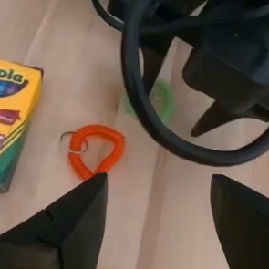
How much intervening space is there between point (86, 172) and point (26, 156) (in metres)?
0.050

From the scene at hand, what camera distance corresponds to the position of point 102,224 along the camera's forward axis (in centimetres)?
9.5

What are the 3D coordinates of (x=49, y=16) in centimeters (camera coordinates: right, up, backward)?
(-8.3, 11.5, -28.8)

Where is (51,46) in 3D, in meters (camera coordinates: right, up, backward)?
(-0.078, 0.082, -0.278)

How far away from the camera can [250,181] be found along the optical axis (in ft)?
0.988

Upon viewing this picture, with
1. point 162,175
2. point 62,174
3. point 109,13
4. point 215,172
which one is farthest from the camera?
point 215,172

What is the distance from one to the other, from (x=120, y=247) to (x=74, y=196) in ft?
0.573

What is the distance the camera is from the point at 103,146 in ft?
0.863

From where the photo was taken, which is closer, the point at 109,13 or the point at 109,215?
the point at 109,13

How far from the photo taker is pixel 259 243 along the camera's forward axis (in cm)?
7.4

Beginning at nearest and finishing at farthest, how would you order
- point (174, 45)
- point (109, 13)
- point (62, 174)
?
point (109, 13) < point (62, 174) < point (174, 45)

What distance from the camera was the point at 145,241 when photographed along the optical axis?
248 mm

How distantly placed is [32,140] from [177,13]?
153 mm

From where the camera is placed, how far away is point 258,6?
183 mm

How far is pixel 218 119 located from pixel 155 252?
127 mm

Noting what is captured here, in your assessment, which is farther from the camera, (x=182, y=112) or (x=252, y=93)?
(x=182, y=112)

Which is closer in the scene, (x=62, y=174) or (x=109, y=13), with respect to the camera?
(x=109, y=13)

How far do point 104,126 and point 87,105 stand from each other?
0.027 m

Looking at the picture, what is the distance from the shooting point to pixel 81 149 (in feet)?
0.832

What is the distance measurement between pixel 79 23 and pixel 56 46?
37 millimetres

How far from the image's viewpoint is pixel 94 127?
0.259 metres

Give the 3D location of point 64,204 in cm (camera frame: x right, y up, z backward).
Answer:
(-1.8, -1.8, -7.7)

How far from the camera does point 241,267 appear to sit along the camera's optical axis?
0.272ft
